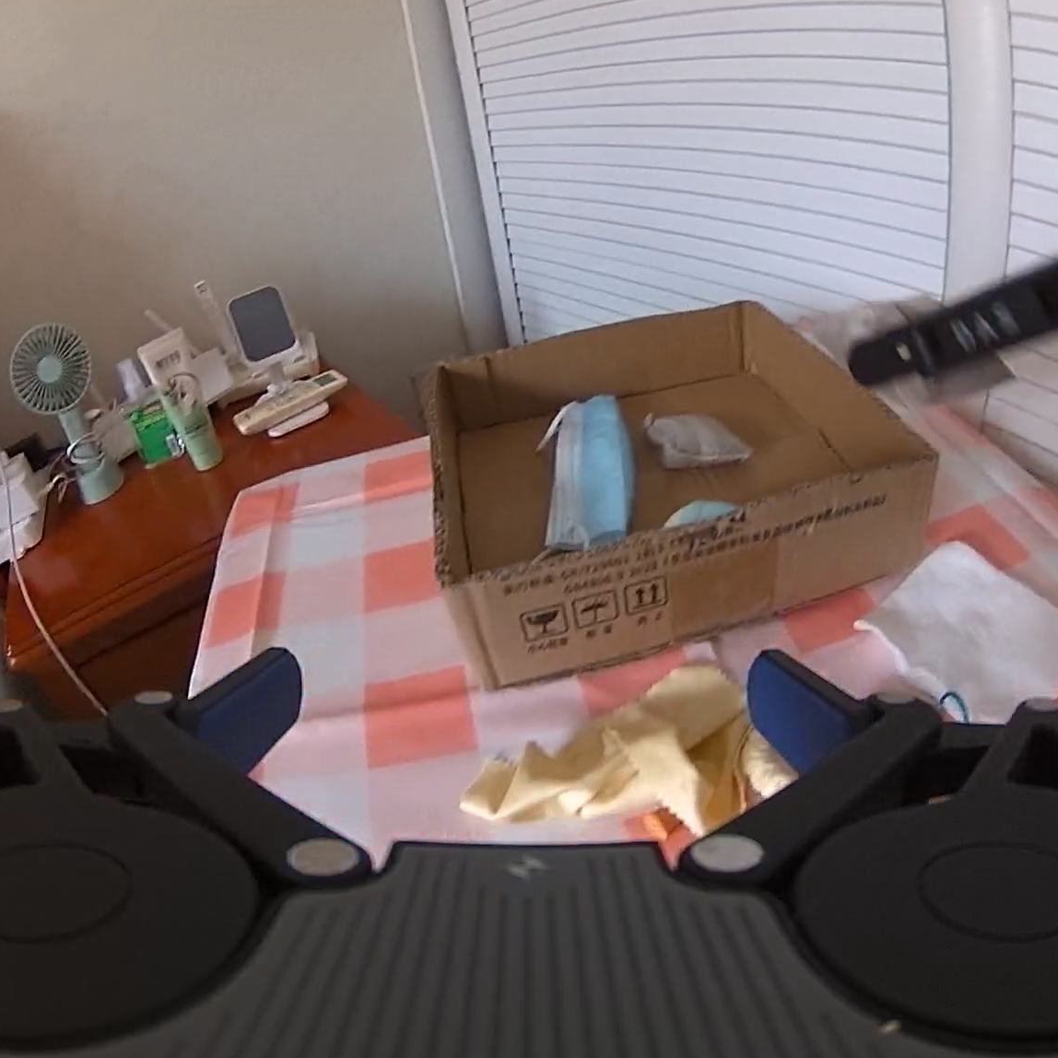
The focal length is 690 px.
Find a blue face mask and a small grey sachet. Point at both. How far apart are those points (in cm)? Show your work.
Blue face mask: at (592, 473), depth ≈ 40.7 cm
Small grey sachet: at (694, 440), depth ≈ 41.1 cm
Gap across the image ≈ 6.7 cm
Depth gap = 41.1 - 40.7 = 0.4 cm
Distance = √(gap across the image² + depth gap²) = √(6.7² + 0.4²) = 6.7 cm
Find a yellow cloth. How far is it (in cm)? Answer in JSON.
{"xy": [615, 762], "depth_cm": 26.2}
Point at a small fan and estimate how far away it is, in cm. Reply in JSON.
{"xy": [53, 375], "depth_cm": 63.1}
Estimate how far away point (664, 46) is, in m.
0.598
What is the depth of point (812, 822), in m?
0.064
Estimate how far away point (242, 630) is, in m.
0.400
